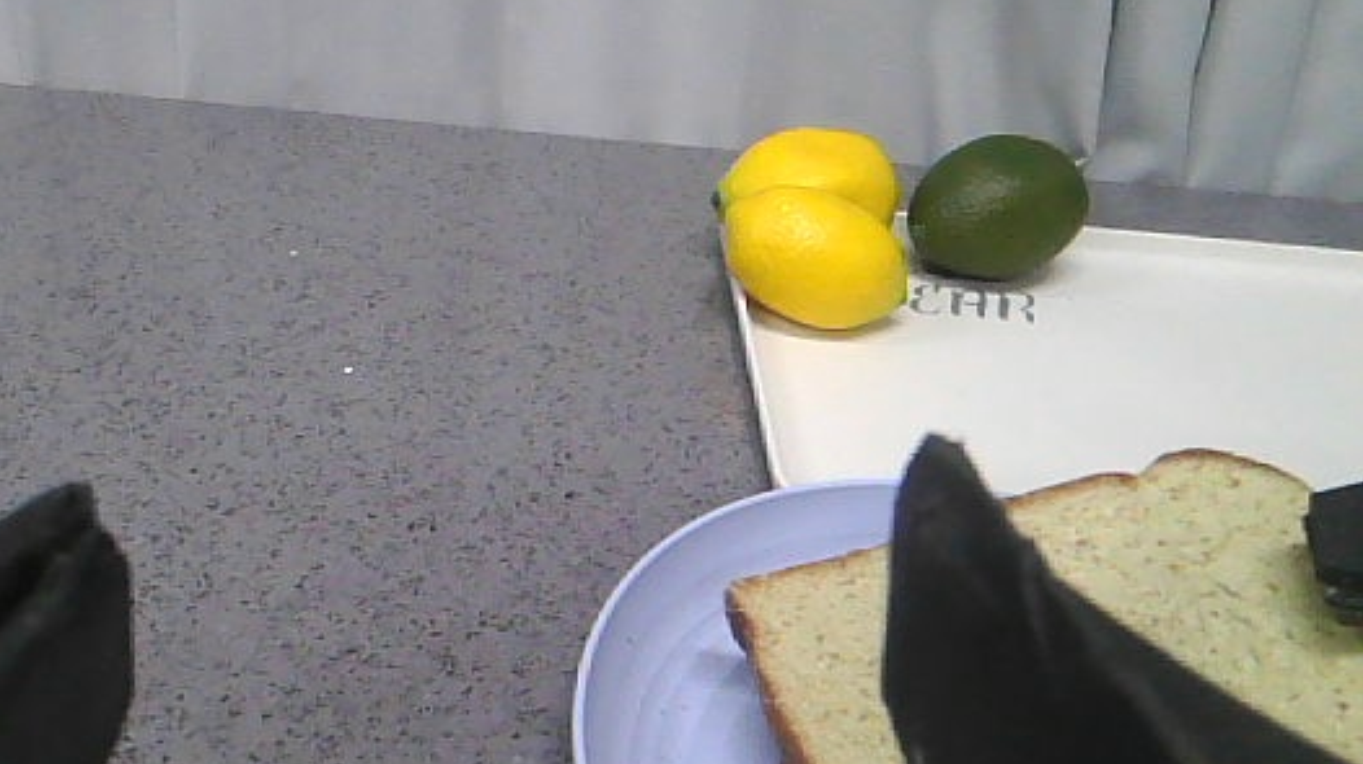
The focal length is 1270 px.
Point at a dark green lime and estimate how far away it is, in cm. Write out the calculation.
Pixel: (998, 205)
Opposite edges: (908, 208), (1087, 208)
Apparent span = 1087 - 908 = 179 px
Actual span ≈ 7.8 cm
Depth = focal length * actual span / apparent span = 1270 * 7.8 / 179 = 55.3 cm
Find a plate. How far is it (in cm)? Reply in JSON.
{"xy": [667, 723], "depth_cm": 33.9}
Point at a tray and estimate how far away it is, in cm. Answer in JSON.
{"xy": [1055, 374], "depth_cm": 53.3}
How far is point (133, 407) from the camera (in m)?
0.465
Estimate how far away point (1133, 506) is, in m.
0.349
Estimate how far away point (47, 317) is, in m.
0.516
